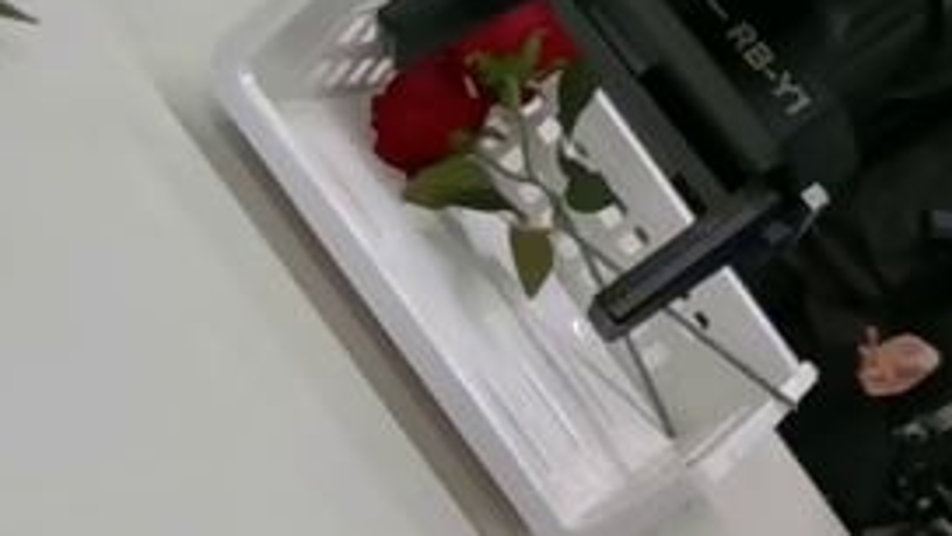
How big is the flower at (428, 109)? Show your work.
Real span ≈ 7.7 cm
Edge pixels: (376, 153), (468, 77)
Span in the image = √((468 − 376)² + (153 − 77)²) = 119 px
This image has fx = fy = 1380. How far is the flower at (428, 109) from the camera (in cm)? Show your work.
Depth = focal length × real span ÷ span in the image = 1380 × 7.7 ÷ 119 = 89.3 cm
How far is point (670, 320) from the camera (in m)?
1.00
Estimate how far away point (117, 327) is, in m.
0.65
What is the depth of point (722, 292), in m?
0.98
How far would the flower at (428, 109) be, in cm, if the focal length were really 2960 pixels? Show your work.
Depth = focal length × real span ÷ span in the image = 2960 × 7.7 ÷ 119 = 191.5 cm
